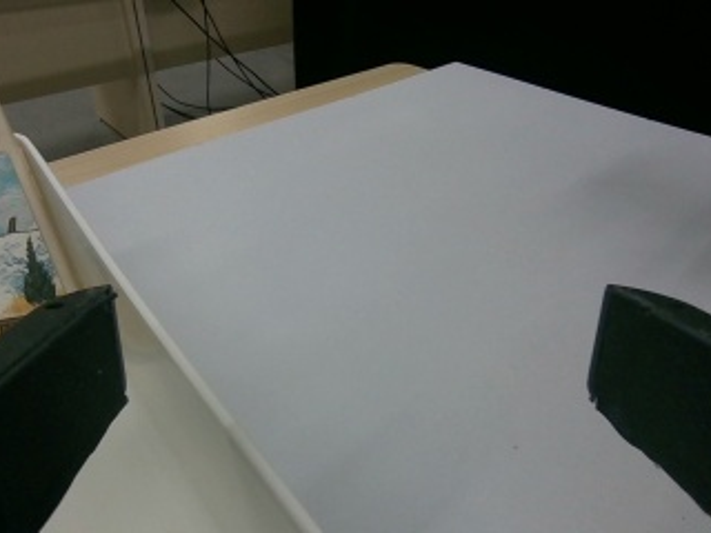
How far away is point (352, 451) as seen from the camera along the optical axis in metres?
0.22

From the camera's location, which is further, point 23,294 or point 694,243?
point 694,243

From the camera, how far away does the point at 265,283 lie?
0.30 metres

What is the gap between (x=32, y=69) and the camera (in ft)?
4.35

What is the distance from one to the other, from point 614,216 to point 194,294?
0.33 metres

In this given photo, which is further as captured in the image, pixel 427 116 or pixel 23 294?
pixel 427 116

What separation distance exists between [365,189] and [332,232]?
68mm

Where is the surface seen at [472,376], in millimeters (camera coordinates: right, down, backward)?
(60, 57, -257)

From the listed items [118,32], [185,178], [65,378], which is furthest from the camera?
[118,32]

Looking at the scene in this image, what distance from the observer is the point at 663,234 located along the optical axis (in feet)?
1.24

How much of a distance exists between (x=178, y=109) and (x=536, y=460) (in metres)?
2.12

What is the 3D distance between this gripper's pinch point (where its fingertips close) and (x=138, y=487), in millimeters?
148

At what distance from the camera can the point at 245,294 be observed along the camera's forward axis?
28.8 cm

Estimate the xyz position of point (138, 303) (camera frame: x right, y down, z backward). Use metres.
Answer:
(-0.067, 0.011, -0.144)

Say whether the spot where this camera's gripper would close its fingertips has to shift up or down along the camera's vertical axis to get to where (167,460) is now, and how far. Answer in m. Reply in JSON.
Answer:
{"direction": "down", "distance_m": 0.077}

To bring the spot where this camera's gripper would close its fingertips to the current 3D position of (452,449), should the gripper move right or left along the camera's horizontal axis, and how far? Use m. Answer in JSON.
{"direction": "right", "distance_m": 0.043}

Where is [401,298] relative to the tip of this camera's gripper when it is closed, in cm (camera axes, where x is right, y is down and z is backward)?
(2.7, 1.2, -18.5)

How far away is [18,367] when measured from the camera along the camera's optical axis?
0.196ft

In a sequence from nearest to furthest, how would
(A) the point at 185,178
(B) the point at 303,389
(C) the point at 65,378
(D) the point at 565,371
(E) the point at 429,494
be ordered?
1. (C) the point at 65,378
2. (E) the point at 429,494
3. (B) the point at 303,389
4. (D) the point at 565,371
5. (A) the point at 185,178

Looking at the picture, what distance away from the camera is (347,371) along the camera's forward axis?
0.820 ft

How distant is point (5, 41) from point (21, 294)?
57.55 inches

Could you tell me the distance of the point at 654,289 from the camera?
326 mm

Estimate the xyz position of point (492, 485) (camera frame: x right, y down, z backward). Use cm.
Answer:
(5.8, 9.4, -21.0)

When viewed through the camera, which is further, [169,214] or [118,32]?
[118,32]

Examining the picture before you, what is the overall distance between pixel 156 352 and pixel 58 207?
3.93 inches

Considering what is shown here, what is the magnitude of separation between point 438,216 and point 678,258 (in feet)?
0.55

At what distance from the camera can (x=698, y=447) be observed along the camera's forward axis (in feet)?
0.24
